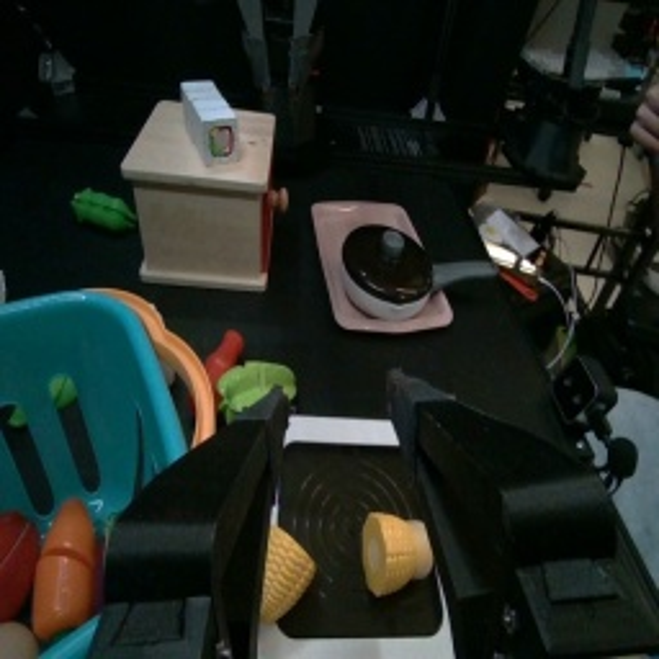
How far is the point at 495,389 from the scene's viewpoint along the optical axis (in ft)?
1.279

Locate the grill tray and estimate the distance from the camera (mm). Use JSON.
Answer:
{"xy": [351, 485], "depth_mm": 318}

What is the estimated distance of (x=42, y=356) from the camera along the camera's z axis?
9.43 inches

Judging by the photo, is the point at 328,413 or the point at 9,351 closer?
the point at 9,351

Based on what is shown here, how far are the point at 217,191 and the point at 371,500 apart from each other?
0.257m

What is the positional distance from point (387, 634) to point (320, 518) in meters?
0.074

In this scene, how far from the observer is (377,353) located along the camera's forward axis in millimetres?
402

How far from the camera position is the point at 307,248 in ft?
1.619

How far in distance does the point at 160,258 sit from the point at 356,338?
22.0 cm

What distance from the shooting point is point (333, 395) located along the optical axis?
36.9 cm

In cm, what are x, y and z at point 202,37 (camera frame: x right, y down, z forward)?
(-24.6, -42.3, 76.4)

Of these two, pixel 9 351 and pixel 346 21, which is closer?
pixel 9 351

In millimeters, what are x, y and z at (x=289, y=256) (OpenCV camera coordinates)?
(-49, -68, 481)

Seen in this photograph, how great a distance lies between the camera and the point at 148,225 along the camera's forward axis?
1.344 ft

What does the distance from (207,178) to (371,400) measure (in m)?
0.219

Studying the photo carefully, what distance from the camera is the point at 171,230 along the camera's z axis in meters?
0.412

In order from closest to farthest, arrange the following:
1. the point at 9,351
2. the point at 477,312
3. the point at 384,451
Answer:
1. the point at 9,351
2. the point at 384,451
3. the point at 477,312

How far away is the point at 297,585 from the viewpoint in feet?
0.819
